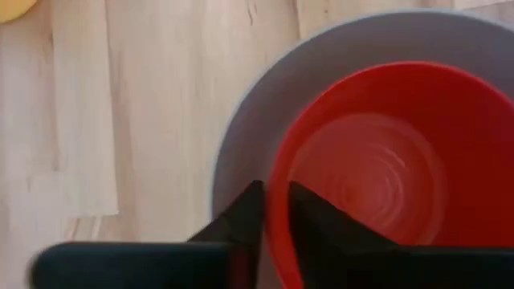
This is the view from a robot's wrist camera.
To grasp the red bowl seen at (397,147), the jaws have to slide right.
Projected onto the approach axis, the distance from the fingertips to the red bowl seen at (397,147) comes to 4 centimeters.
